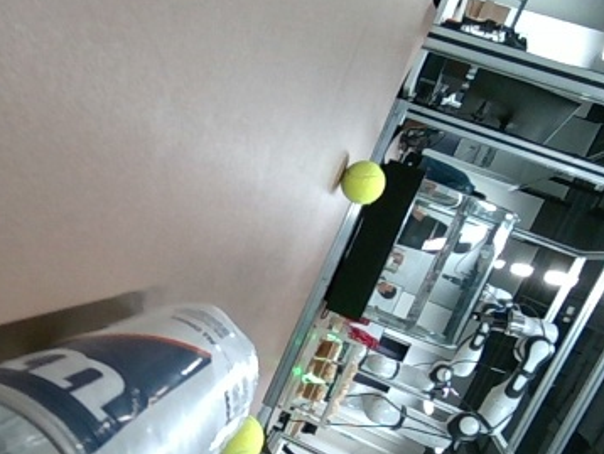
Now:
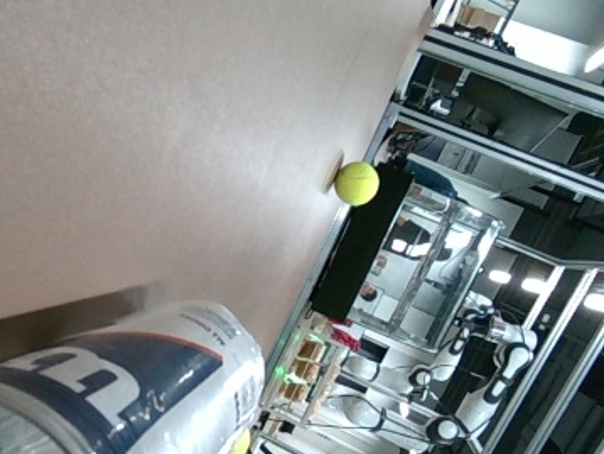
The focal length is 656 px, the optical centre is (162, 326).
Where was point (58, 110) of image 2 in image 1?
[42, 133]
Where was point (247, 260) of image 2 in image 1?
[250, 262]
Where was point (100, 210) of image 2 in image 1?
[90, 221]
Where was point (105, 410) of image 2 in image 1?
[89, 405]
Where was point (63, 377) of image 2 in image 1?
[51, 375]
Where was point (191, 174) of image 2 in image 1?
[182, 183]
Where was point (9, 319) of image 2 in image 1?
[7, 325]
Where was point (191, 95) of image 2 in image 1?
[176, 109]
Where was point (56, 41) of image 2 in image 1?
[36, 73]
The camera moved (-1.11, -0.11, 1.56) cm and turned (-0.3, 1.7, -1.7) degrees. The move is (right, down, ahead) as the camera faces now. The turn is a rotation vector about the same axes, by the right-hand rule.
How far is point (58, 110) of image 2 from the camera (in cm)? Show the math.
In image 1: (42, 133)
Lens distortion: small
Corrected for the turn = (42, 133) rotated by (0.3, -1.7, 1.7) degrees = (27, 124)
Parallax in x = 27 - 58 = -31 px
Pixels from centre = 27 - 162 = -135 px
Depth = (focal length * move right - pixels from centre * move ahead) / parallax = (656 * (-1.11) - (-135) * 1.56) / (-31) = (-728.16 - (-210.6)) / (-31) = -517.56 / (-31) = 16.7 cm
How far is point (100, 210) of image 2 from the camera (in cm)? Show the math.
In image 1: (90, 221)
Lens distortion: small
Corrected for the turn = (90, 221) rotated by (0.3, -1.7, 1.7) degrees = (73, 215)
Parallax in x = 73 - 100 = -27 px
Pixels from centre = 73 - 162 = -89 px
Depth = (focal length * move right - pixels from centre * move ahead) / parallax = (656 * (-1.11) - (-89) * 1.56) / (-27) = (-728.16 - (-138.84)) / (-27) = -589.32 / (-27) = 21.8 cm
